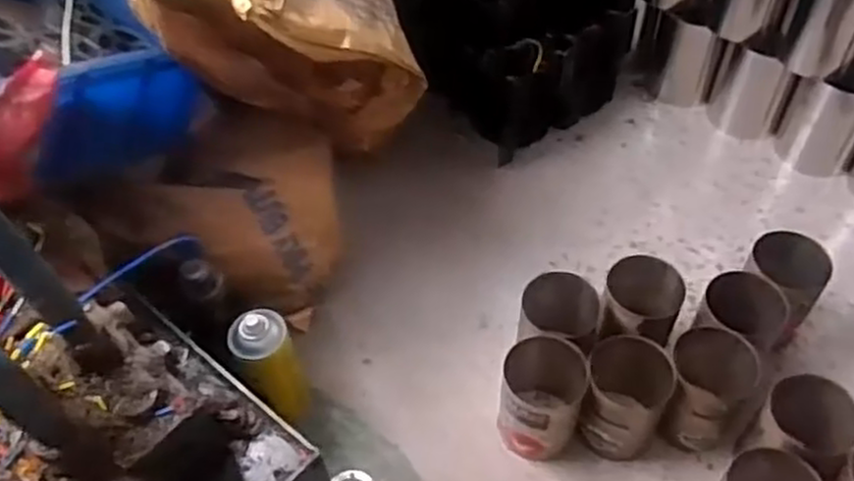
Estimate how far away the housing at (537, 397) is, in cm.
85.5
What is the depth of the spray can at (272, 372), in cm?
85.9
